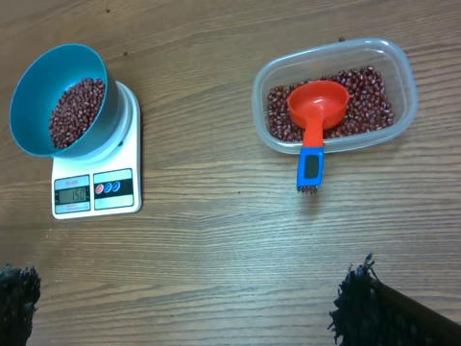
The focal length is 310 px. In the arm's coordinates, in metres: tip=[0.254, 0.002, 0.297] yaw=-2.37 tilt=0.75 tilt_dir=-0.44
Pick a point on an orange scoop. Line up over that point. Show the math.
Orange scoop: pixel (319, 100)
Where the gripper would land: (271, 264)
Gap right in the image ≈ 0.068 m
Gap up in the image ≈ 0.183 m
Image right, in the arm's axes = (cos(yaw), sin(yaw)) = (cos(-2.37), sin(-2.37)) = (-0.717, -0.697)
Image up, in the arm's axes = (-sin(yaw), cos(yaw)) = (0.697, -0.717)
Move = gap right × image right + gap up × image up = 0.068 × (-0.717, -0.697) + 0.183 × (0.697, -0.717) = (0.079, -0.179) m
Target = tip + move = (0.254, 0.002) + (0.079, -0.179) = (0.333, -0.177) m
Distance to move = √(0.079² + (-0.179)²) = 0.196 m
Lined up before the move (within 0.02 m)? 0.196 ≥ 0.02, so no
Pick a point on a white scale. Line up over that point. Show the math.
White scale: pixel (96, 178)
Where the gripper would land: (271, 264)
Gap right in the image ≈ -0.246 m
Gap up in the image ≈ 0.120 m
Image right, in the arm's axes = (cos(yaw), sin(yaw)) = (cos(-2.37), sin(-2.37)) = (-0.717, -0.697)
Image up, in the arm's axes = (-sin(yaw), cos(yaw)) = (0.697, -0.717)
Move = gap right × image right + gap up × image up = -0.246 × (-0.717, -0.697) + 0.120 × (0.697, -0.717) = (0.260, 0.085) m
Target = tip + move = (0.254, 0.002) + (0.260, 0.085) = (0.514, 0.087) m
Distance to move = √(0.260² + 0.085²) = 0.274 m
Lined up before the move (within 0.02 m)? 0.274 ≥ 0.02, so no
